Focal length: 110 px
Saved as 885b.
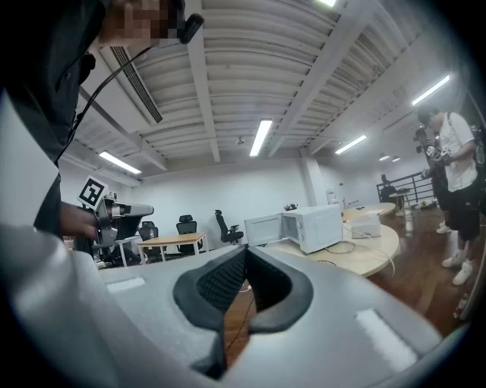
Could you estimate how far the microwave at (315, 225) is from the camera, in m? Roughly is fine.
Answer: 0.6m.
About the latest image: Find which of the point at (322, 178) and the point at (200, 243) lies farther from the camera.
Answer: The point at (322, 178).
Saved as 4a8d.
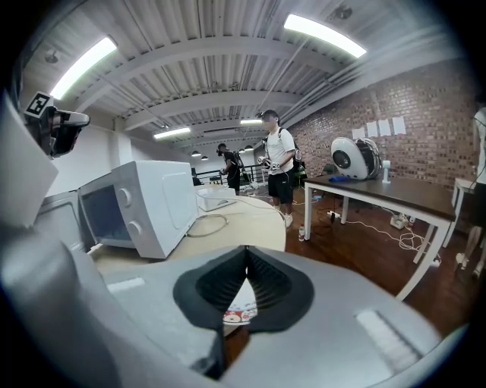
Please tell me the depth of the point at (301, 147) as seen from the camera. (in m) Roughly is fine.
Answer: 3.5m.
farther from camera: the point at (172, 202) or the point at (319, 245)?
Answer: The point at (319, 245).
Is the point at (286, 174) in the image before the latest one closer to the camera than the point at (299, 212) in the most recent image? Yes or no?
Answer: No.
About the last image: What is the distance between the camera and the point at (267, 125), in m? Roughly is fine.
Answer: 1.3m.
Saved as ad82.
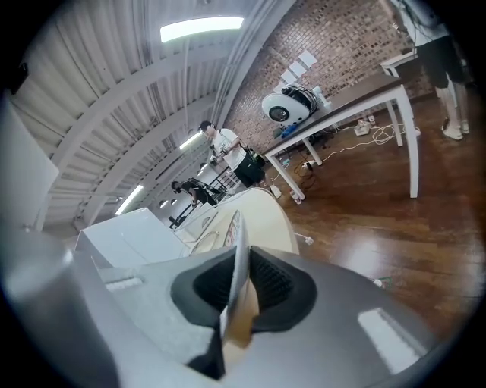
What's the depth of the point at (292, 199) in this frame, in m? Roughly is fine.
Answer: 1.4m.
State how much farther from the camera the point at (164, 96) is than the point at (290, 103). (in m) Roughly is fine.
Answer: 0.9m.
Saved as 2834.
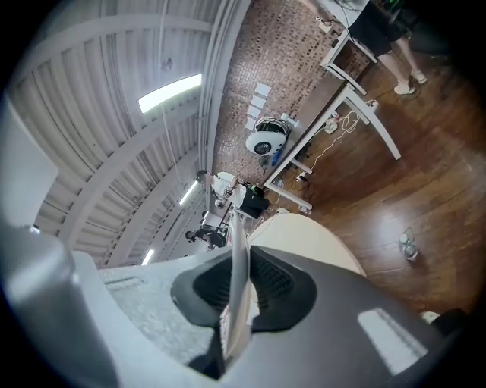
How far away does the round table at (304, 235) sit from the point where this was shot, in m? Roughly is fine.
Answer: 0.3m.
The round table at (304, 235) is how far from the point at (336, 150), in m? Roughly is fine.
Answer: 1.6m.
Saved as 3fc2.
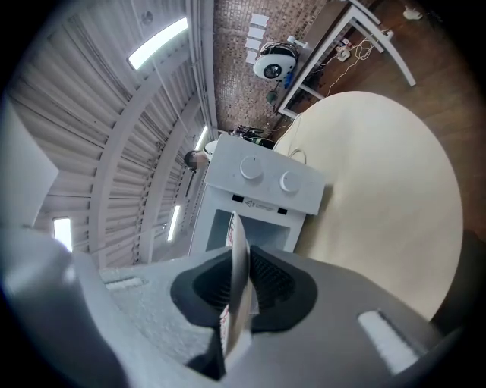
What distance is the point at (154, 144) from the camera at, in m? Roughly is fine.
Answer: 2.0m.
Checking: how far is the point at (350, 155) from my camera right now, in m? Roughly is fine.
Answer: 0.2m.
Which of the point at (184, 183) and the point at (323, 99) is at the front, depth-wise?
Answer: The point at (323, 99).
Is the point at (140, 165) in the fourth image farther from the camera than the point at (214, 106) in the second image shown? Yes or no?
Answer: No.
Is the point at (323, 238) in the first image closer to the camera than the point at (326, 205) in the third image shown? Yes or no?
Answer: Yes.
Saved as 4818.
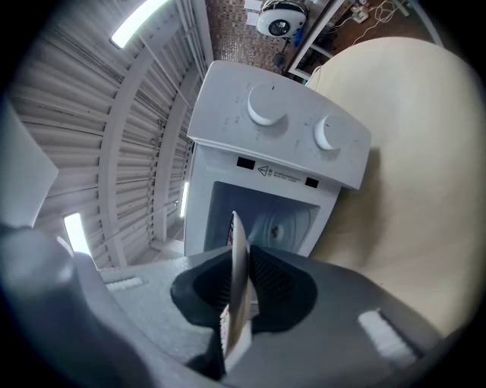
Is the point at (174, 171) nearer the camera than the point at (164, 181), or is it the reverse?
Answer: The point at (164, 181).
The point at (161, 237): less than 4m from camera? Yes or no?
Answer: Yes.
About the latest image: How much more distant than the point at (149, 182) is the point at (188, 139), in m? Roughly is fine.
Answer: 1.3m.
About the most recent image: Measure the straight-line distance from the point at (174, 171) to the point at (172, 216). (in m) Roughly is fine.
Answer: 1.7m.
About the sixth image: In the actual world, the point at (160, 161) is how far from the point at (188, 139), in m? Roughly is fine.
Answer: 1.6m.
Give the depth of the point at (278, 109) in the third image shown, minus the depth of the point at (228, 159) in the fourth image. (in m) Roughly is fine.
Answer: -2.9m.
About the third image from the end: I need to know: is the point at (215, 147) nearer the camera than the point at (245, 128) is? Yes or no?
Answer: No.
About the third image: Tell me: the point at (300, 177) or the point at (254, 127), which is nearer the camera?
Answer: The point at (300, 177).
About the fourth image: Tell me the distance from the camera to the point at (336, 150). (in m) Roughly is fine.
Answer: 1.2m.
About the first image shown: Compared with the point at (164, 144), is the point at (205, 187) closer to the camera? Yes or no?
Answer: No.
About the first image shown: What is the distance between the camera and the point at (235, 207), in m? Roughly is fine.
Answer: 3.2m.
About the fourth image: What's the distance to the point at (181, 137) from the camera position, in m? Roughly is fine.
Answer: 2.5m.
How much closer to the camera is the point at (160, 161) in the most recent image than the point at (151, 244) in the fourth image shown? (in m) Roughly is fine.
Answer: 0.8m.
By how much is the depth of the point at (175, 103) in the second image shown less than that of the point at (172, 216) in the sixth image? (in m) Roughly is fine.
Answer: 1.6m.
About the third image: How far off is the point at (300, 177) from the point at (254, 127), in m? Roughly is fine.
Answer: 2.4m.
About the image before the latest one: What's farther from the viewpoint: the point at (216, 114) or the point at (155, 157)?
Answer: The point at (216, 114).
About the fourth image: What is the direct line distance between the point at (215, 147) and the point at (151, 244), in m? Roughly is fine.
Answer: 4.0m.
